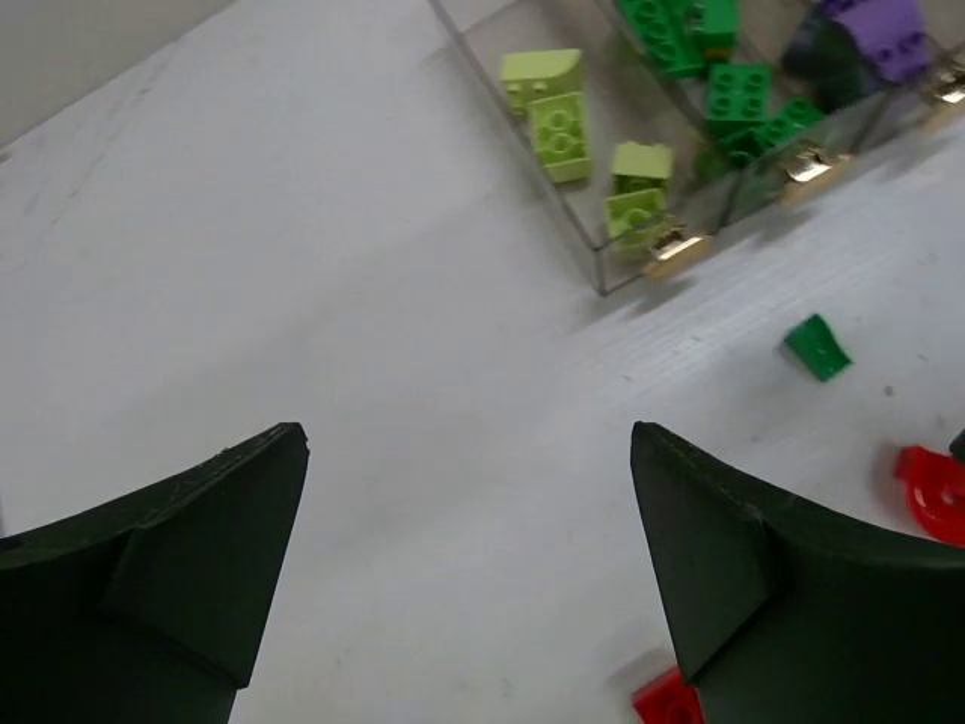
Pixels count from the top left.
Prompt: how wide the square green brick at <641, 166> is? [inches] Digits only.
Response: 1.2

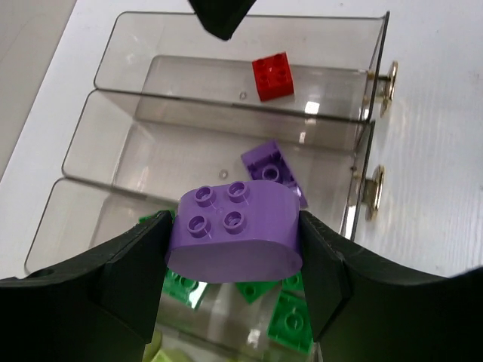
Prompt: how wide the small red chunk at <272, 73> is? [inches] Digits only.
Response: 1.2

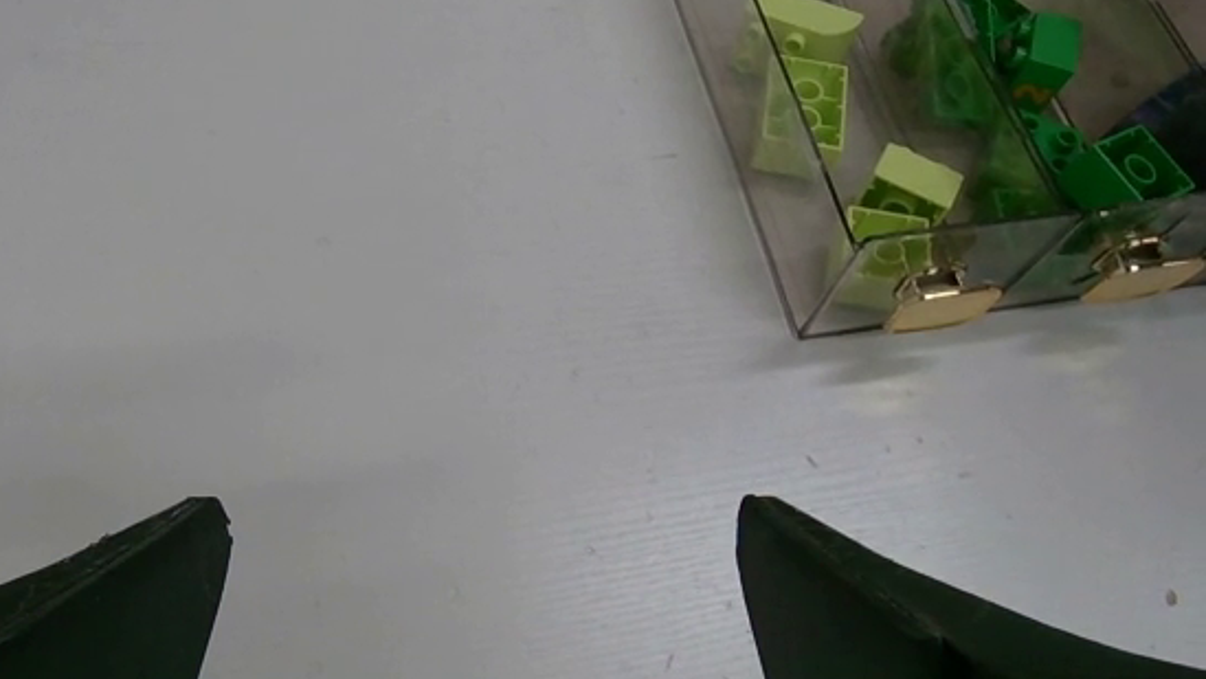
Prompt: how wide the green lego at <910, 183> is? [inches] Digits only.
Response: 1.2

